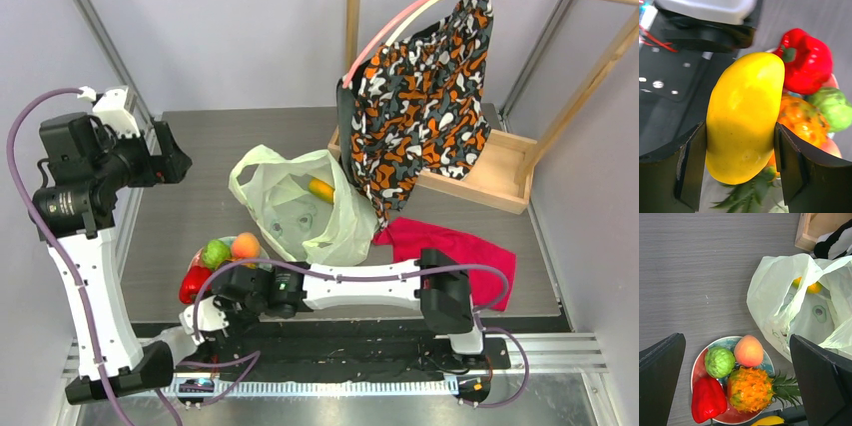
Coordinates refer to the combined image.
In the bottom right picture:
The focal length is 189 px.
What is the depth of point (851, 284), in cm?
45.7
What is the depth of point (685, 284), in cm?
53.0
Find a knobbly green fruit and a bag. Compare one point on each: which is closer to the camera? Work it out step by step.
Knobbly green fruit: pixel (719, 362), depth ≈ 42.4 cm
Bag: pixel (812, 312), depth ≈ 58.7 cm
Compare the depths: 42.4 < 58.7
Closer: knobbly green fruit
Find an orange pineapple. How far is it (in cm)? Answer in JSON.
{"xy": [750, 389], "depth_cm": 40.2}
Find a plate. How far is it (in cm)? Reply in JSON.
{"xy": [696, 363], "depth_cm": 46.9}
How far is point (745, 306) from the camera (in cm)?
55.2
